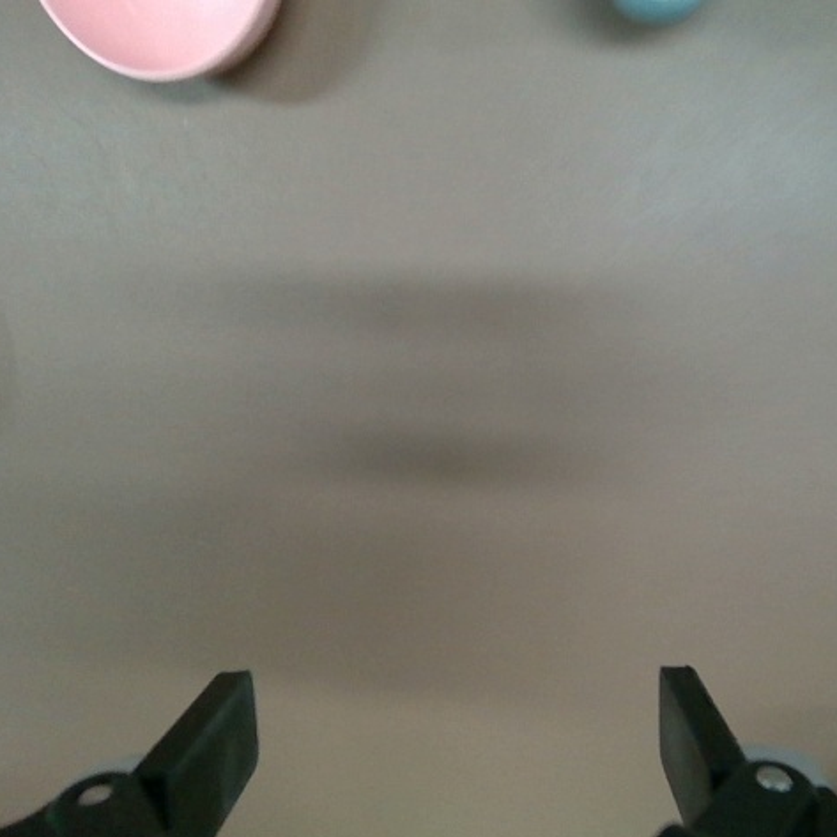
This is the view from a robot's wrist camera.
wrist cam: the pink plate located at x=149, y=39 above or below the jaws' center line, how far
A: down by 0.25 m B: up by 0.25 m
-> B
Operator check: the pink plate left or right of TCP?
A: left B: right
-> A
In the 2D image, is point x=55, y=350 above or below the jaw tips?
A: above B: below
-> A
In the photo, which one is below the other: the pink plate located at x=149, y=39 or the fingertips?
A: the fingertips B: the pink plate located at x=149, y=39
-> A
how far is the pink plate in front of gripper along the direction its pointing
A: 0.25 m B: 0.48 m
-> A
